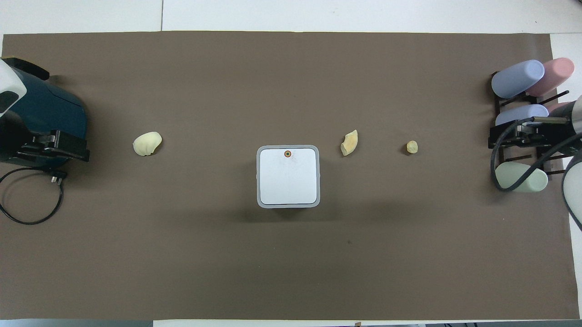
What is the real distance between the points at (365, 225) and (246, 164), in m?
0.37
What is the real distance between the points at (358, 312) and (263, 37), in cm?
79.6
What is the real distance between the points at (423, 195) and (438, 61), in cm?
38.3
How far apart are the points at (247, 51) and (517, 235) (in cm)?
89.9
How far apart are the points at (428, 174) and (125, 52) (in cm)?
91.8
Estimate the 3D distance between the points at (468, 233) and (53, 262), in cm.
110.8
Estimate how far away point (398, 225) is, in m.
0.84
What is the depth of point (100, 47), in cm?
89.5
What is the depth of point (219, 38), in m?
0.89
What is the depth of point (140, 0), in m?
0.91
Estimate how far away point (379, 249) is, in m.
0.84
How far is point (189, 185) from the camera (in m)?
0.85
